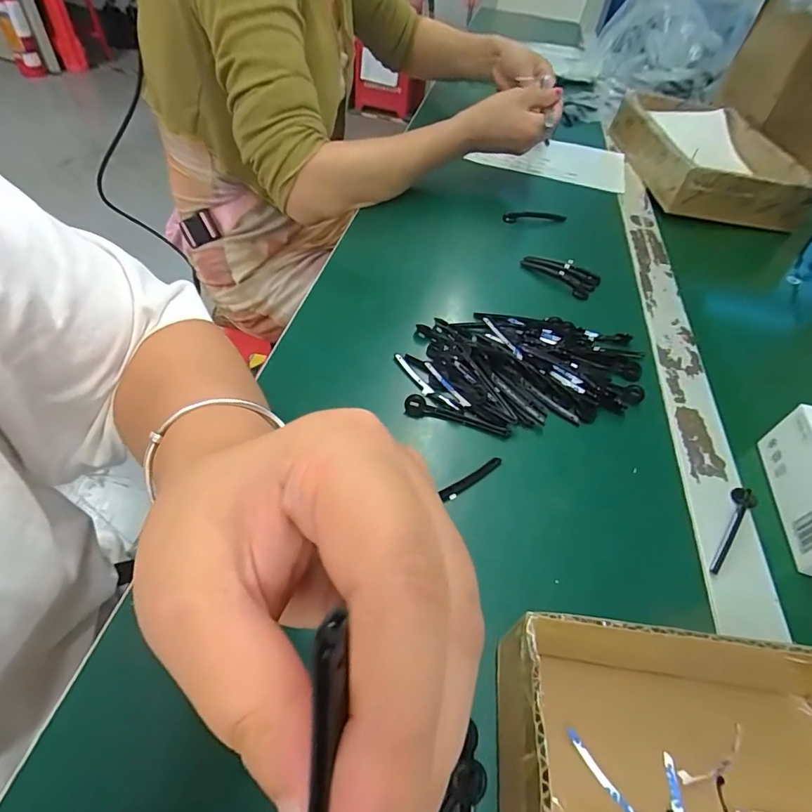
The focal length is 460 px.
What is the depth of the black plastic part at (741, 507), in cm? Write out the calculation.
Endpoints: (741, 486), (716, 575)
Actual size ≈ 5.6 cm
Size in pixels = √((741 − 716)² + (575 − 486)²) = 92 px
Distance = focal length × actual size / size in pixels = 460 × 5.6 / 92 = 28.0 cm
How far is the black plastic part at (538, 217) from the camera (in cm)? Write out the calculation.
Endpoints: (502, 217), (566, 217)
Actual size ≈ 7.3 cm
Size in pixels = 566 − 502 = 64 px
Distance = focal length × actual size / size in pixels = 460 × 7.3 / 64 = 52.5 cm
